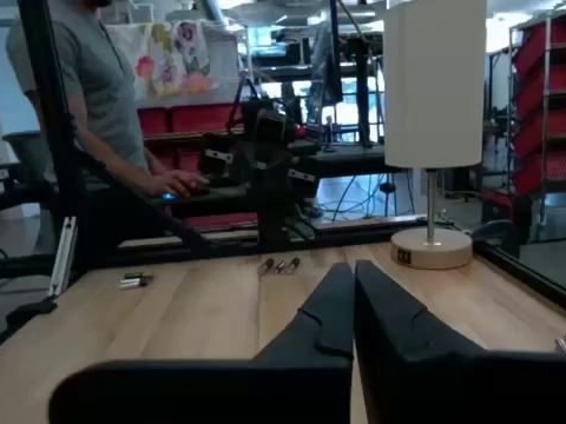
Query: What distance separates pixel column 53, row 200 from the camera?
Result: around 76.3cm
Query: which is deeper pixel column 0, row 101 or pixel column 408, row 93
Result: pixel column 0, row 101
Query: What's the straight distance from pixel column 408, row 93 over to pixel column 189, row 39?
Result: around 220.0cm
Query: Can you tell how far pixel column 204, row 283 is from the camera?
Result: around 65.3cm
